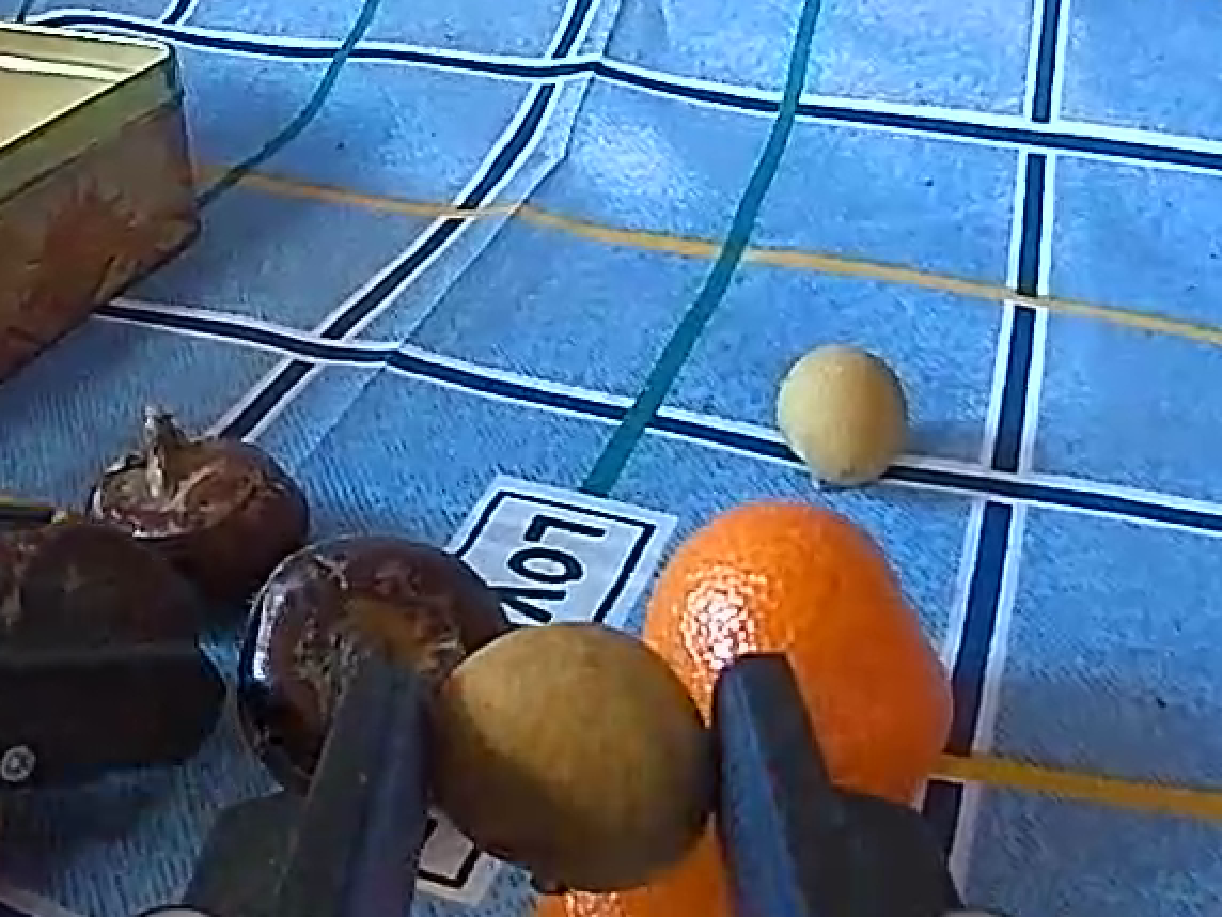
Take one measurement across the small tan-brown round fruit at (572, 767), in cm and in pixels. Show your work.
Actual size: about 2.4 cm
Opposite edges: (572, 623), (572, 888)
Apparent size = 888 - 623 = 265 px
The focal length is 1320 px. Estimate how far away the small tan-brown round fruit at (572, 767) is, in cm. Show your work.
Distance = focal length * actual size / apparent size = 1320 * 2.4 / 265 = 12.0 cm
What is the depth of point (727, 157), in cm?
37.5
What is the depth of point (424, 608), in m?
0.19
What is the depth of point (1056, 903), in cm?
16.8
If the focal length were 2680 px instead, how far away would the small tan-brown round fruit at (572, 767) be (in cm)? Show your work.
Distance = focal length * actual size / apparent size = 2680 * 2.4 / 265 = 24.3 cm
